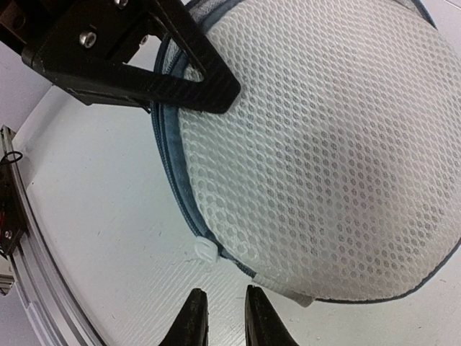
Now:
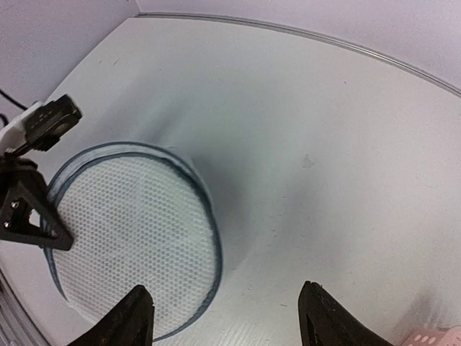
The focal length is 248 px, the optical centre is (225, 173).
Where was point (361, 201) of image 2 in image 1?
out of view
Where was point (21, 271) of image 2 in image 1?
[58, 211]
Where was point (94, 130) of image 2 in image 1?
hidden
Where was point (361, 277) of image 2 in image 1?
out of view
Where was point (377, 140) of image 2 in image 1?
out of view
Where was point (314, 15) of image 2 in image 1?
out of view
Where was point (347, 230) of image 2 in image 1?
out of view
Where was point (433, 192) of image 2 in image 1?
out of view
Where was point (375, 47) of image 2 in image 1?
out of view
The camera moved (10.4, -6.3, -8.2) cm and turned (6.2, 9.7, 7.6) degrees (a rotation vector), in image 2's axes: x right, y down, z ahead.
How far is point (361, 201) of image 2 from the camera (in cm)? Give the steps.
Same point in image 1: out of view, so can't triangulate
Estimated depth ~ 27.4 cm
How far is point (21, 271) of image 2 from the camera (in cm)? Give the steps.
Same point in image 1: (58, 211)
Lens distortion: too large to triangulate
Estimated depth ~ 31.0 cm
